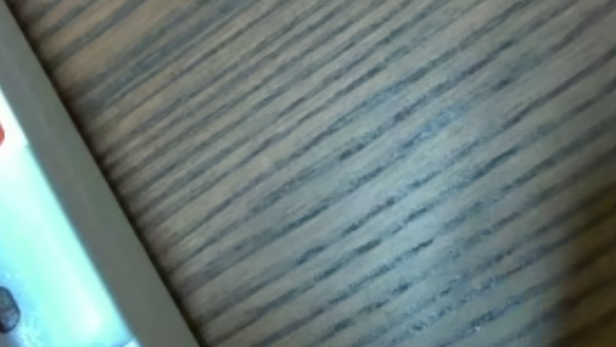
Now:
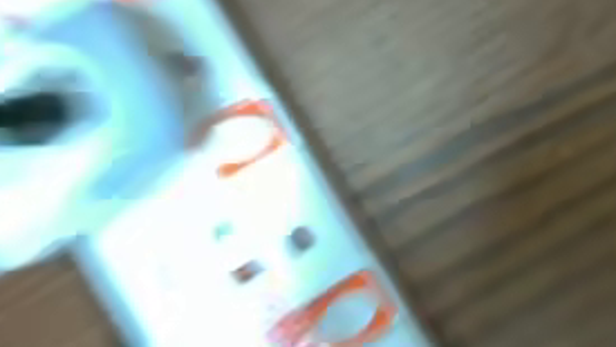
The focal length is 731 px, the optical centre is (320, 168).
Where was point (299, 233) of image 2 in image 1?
out of view
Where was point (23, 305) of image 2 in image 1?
out of view
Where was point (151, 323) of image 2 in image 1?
out of view
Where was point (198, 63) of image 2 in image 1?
[12, 302]
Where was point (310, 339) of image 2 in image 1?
out of view
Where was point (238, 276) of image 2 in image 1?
out of view
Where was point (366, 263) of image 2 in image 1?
out of view
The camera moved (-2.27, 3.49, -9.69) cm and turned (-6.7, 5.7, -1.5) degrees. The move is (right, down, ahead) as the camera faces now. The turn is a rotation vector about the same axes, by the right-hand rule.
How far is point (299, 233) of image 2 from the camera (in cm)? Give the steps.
In image 1: out of view, so can't triangulate
Depth: about 19.6 cm
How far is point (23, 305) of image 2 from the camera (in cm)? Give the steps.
In image 1: out of view, so can't triangulate
Depth: about 24.0 cm
